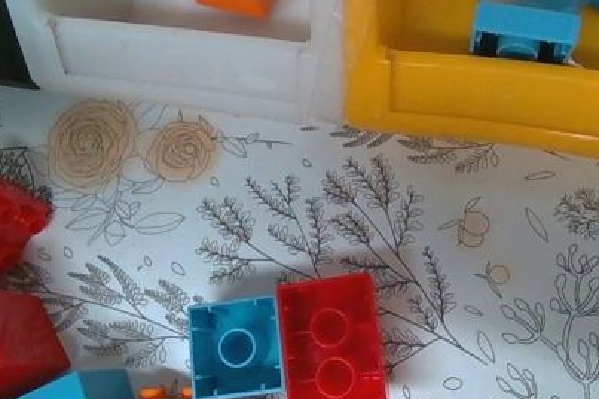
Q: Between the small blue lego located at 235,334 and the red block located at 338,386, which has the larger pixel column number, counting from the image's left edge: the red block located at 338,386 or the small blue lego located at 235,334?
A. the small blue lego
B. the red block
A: B.
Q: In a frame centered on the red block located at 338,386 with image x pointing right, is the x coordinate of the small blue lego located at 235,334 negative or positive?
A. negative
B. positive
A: A.
